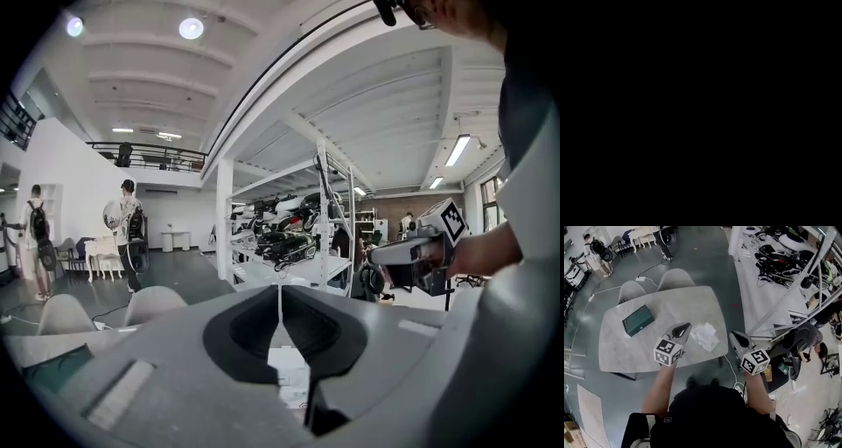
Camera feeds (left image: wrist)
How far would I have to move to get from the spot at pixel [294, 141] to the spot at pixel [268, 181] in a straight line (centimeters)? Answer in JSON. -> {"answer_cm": 154.1}
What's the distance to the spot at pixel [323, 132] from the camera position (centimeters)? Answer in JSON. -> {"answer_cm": 195.8}
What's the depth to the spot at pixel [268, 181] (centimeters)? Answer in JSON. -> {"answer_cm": 133.8}
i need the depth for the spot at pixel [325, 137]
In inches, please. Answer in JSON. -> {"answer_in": 79.9}
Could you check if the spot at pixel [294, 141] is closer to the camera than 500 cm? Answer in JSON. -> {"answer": true}
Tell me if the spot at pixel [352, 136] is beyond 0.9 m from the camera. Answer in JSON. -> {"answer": true}
